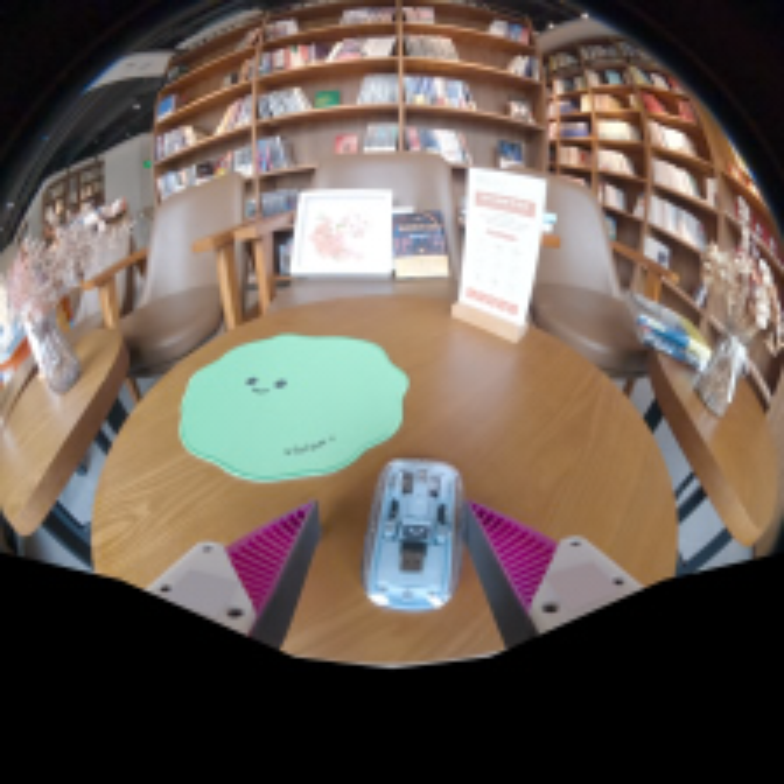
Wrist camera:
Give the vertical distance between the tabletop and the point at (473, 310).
17 millimetres
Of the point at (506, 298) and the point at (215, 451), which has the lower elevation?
The point at (215, 451)
